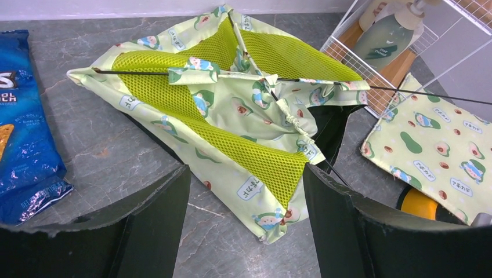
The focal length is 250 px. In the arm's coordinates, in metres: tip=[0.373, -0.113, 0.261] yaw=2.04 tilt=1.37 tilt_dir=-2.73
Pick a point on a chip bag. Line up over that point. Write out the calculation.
Chip bag: at (35, 186)
Where the gripper would land: (203, 229)
Offset right in the picture ≈ -0.205 m
Offset up in the picture ≈ 0.036 m
Picture right, in the arm's axes = (cos(yaw), sin(yaw)) = (cos(2.04), sin(2.04)) = (-0.452, 0.892)
Picture up, in the arm's axes = (-sin(yaw), cos(yaw)) = (-0.892, -0.452)
Move = offset right * picture right + offset up * picture up = -0.205 * (-0.452, 0.892) + 0.036 * (-0.892, -0.452) = (0.061, -0.199) m
New position = tip + move = (0.373, -0.113) + (0.061, -0.199) = (0.434, -0.312) m
Length of the move = sqrt(0.061^2 + (-0.199)^2) = 0.208 m
Lined up to begin with (within 0.02 m)? 0.208 >= 0.02, so no
